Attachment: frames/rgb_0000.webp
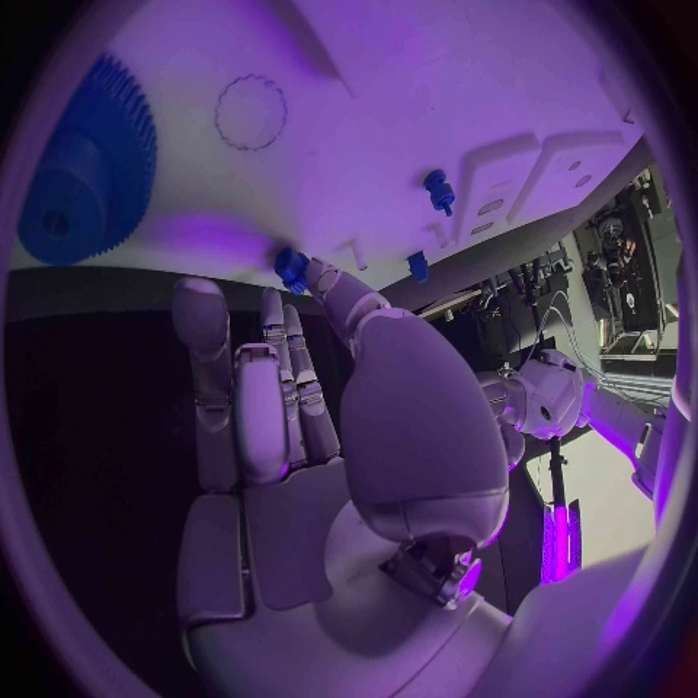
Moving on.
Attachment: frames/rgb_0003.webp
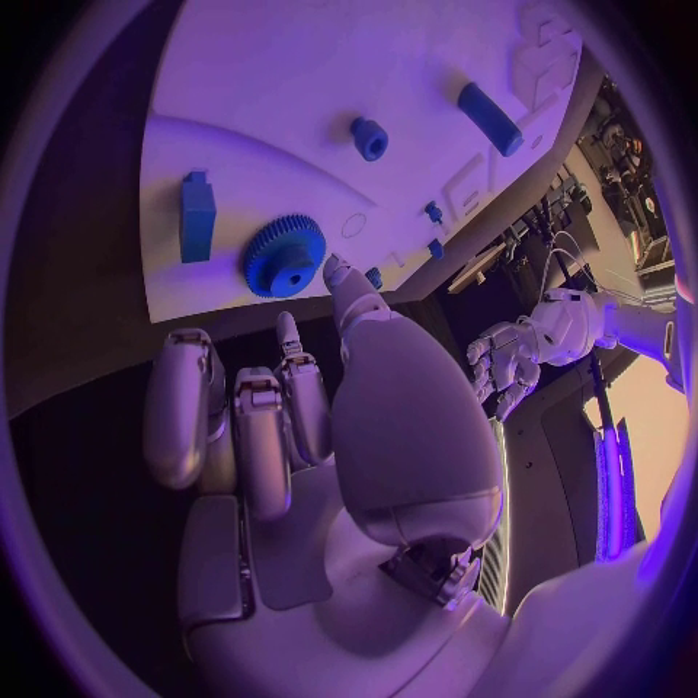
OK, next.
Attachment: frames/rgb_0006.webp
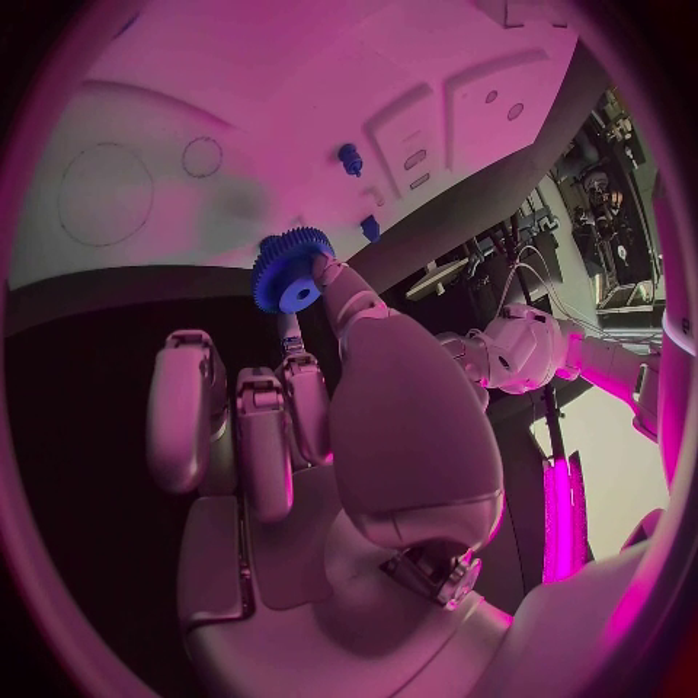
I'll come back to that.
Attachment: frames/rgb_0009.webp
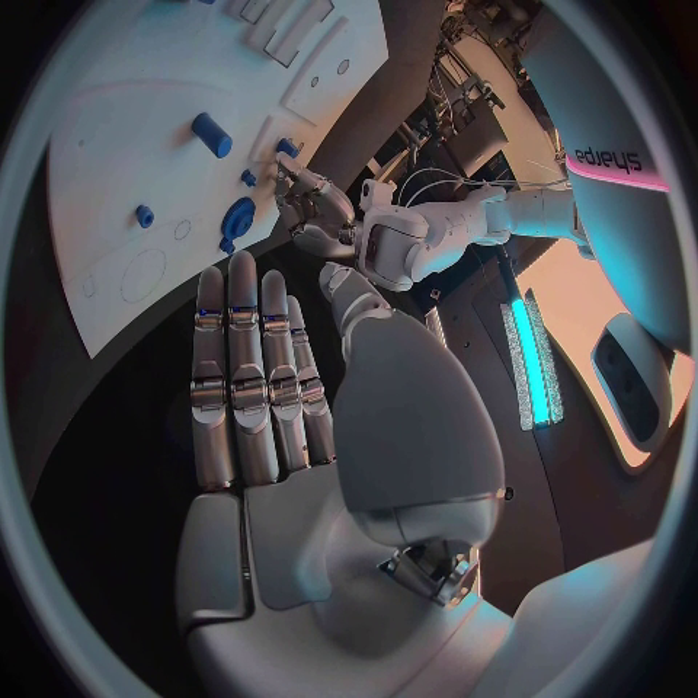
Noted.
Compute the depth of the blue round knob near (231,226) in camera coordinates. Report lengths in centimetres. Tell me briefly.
Roughly 24.4 cm from the viewpoint.
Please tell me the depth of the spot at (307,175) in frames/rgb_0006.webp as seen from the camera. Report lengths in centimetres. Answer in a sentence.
It's about 13.0 cm away.
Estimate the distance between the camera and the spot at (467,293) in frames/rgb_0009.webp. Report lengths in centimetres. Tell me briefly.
223.6 cm.
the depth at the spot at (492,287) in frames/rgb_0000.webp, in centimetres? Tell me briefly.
Around 102.1 cm.
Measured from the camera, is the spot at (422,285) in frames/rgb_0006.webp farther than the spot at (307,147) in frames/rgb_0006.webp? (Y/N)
Y.
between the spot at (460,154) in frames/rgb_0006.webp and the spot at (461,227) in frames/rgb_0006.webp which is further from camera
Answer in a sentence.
That would be the spot at (461,227) in frames/rgb_0006.webp.
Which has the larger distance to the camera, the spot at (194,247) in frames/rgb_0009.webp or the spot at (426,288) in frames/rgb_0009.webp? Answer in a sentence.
That's the spot at (426,288) in frames/rgb_0009.webp.
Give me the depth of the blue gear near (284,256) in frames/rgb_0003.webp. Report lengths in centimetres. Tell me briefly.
Depth: 11.3 cm.
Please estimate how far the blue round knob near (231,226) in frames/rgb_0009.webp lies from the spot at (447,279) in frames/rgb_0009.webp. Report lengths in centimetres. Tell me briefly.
Roughly 313.3 cm in a straight line.
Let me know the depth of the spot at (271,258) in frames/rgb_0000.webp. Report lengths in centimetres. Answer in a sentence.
Its depth is about 12.6 cm.
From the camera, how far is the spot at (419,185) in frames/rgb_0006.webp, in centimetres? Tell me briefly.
Around 18.5 cm.
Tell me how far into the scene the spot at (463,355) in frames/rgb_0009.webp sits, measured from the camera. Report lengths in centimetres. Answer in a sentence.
I'd say 191.2 cm.
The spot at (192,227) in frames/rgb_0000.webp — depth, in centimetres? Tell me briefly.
7.1 cm or so.
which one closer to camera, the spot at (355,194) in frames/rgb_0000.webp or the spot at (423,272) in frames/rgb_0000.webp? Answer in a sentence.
The spot at (355,194) in frames/rgb_0000.webp is the nearer one.
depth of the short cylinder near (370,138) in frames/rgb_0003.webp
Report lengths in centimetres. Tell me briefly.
Maybe 6.5 cm.
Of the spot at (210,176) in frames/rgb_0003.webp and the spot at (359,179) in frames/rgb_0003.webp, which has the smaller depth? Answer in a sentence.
The nearer one is the spot at (210,176) in frames/rgb_0003.webp.
